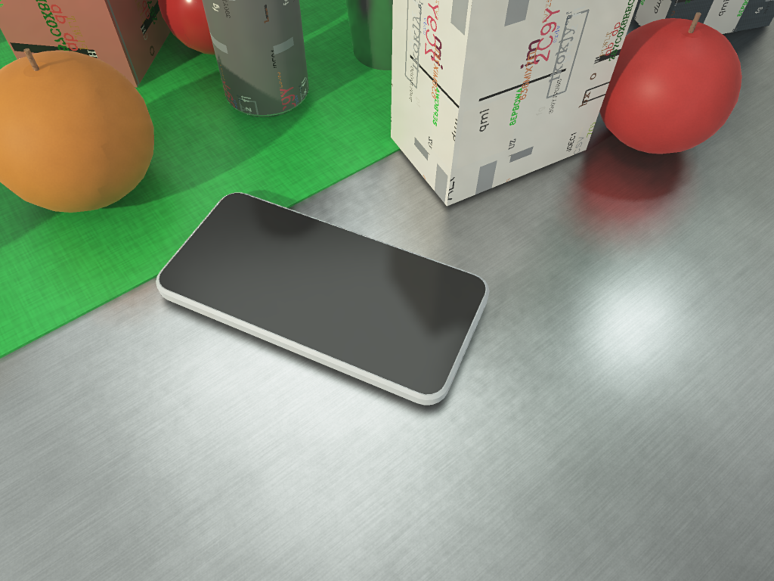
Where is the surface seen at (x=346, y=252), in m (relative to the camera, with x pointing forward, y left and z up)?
(0.314, 0.020, 0.019)

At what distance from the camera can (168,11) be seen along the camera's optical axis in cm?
38.7

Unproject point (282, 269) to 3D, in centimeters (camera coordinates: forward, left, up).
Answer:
(30.7, 5.2, 1.0)

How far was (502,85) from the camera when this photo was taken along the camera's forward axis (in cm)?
29.3

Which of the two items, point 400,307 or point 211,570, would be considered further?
point 400,307

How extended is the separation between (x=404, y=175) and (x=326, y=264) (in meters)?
0.08

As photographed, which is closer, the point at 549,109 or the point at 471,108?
the point at 471,108

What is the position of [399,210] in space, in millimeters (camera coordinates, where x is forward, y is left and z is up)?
(344, -7, 44)

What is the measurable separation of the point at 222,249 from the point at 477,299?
13.0 centimetres

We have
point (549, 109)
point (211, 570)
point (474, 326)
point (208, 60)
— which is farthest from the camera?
point (208, 60)

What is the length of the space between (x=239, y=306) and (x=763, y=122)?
340mm

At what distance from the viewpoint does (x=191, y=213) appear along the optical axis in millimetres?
339

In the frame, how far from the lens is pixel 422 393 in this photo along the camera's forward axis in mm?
268

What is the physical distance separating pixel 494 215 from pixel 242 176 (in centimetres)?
14.5

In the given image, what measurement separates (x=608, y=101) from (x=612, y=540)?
0.23m

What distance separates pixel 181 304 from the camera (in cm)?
30.1

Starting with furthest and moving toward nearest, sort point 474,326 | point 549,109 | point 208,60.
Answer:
1. point 208,60
2. point 549,109
3. point 474,326

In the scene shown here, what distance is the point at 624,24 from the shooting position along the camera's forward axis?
0.995 feet

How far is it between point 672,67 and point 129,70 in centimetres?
31.9

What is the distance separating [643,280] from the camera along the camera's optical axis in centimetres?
31.7

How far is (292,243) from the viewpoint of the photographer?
31.7 cm

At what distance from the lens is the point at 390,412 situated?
273mm
